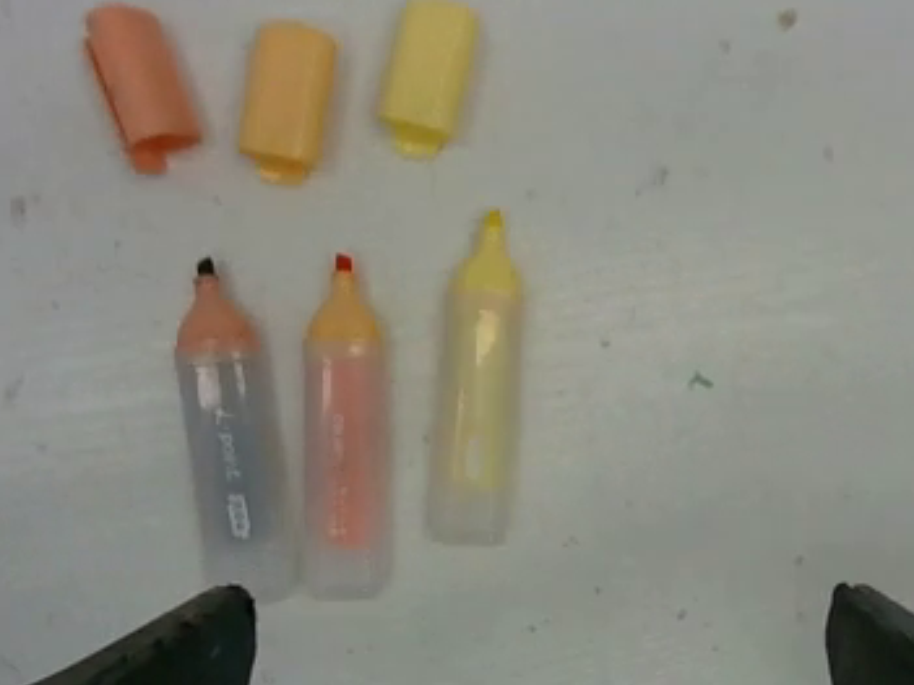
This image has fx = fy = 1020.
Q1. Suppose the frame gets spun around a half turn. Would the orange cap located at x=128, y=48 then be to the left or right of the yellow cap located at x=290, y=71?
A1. right

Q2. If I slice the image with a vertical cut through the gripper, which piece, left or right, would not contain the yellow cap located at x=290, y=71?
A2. right

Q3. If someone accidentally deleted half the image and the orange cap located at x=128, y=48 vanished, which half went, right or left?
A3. left

